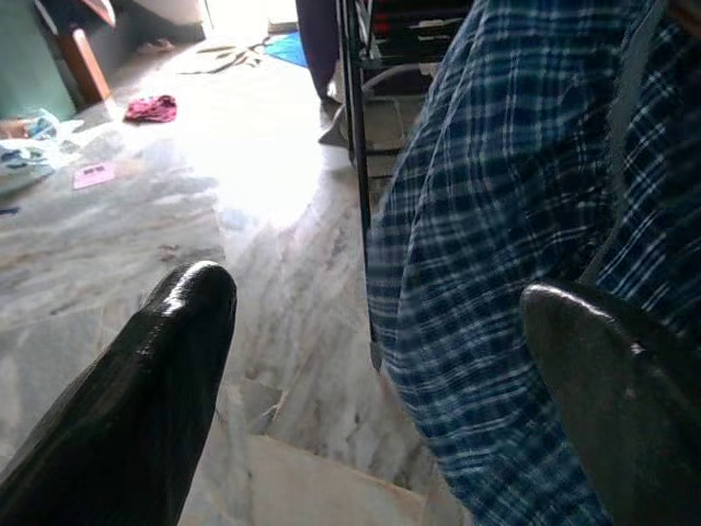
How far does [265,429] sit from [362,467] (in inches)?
7.68

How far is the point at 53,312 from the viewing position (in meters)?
1.058

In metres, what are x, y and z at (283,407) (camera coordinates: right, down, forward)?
(-0.138, 0.284, 0.863)

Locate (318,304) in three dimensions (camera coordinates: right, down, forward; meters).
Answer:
(-0.083, 0.099, 1.035)

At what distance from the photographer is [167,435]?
0.065 metres

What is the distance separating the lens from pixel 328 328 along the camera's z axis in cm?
98.6

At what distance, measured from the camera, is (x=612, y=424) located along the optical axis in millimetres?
71

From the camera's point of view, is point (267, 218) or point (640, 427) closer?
point (640, 427)

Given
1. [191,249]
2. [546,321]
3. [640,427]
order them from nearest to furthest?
[640,427] < [546,321] < [191,249]

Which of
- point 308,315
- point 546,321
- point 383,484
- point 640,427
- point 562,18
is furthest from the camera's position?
point 308,315

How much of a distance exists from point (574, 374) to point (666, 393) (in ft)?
0.075

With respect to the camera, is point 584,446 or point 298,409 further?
point 298,409

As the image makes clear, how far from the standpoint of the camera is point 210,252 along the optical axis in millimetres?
1179

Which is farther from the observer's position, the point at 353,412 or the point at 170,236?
the point at 170,236

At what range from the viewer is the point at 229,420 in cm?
84.9

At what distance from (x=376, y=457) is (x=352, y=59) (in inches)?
26.96

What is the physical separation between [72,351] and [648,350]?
114.3 cm

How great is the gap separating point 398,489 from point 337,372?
250 millimetres

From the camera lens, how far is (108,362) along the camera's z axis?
63 mm

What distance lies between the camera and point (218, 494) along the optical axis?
0.757 metres

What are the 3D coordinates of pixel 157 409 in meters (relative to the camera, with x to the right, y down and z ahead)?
(-0.028, 0.021, 0.063)

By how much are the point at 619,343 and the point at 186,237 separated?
1267 millimetres

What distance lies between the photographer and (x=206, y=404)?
8.2 centimetres
